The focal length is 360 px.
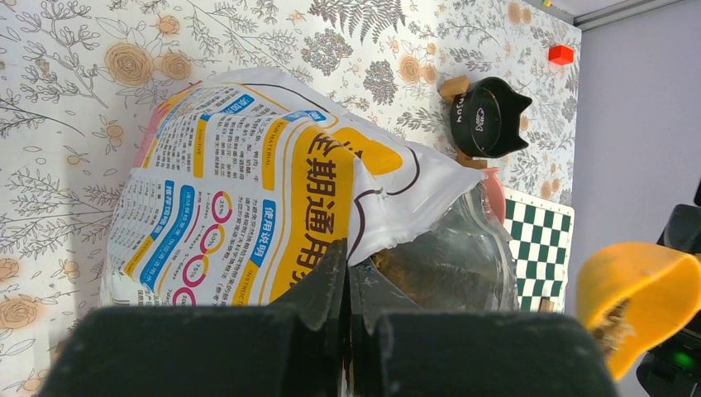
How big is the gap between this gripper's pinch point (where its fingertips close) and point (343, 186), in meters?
0.03

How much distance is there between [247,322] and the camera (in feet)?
0.11

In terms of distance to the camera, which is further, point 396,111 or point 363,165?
point 396,111

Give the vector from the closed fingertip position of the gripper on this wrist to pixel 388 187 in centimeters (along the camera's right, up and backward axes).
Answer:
(1.8, 2.5, -1.3)

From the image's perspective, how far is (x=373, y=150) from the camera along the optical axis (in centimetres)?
17.8

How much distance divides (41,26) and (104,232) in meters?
0.19

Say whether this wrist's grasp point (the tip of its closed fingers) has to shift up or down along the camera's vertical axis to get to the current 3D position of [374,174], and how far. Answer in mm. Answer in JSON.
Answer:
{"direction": "up", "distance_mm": 31}

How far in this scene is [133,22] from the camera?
1.105 feet

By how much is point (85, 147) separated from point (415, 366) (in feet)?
1.28

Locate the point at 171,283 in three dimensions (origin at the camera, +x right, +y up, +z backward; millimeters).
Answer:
(-109, -49, -213)

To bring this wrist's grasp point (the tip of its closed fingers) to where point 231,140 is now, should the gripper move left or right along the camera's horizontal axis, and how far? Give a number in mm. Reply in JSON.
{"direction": "left", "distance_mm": 65}

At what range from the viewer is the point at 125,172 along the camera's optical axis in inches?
13.45

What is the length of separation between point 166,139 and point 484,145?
0.50 m

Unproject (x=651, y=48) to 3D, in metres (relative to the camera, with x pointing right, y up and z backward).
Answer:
(0.604, 0.310, -0.709)

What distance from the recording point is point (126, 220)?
0.843ft

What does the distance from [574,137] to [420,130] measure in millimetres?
475

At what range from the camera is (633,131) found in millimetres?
737

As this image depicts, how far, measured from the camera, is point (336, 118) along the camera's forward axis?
0.20m

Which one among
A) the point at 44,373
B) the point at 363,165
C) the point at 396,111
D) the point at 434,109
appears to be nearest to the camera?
the point at 363,165

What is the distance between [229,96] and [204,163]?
4.5 centimetres

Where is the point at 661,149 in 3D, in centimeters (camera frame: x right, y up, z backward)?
(61.7, 10.6, -70.0)

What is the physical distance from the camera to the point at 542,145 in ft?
2.40

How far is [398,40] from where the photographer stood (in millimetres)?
511

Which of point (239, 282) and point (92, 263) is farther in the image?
point (92, 263)

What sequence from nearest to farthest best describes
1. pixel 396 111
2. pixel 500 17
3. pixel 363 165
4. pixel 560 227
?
pixel 363 165, pixel 396 111, pixel 500 17, pixel 560 227

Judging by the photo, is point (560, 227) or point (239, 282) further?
point (560, 227)

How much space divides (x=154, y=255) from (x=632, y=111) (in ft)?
2.98
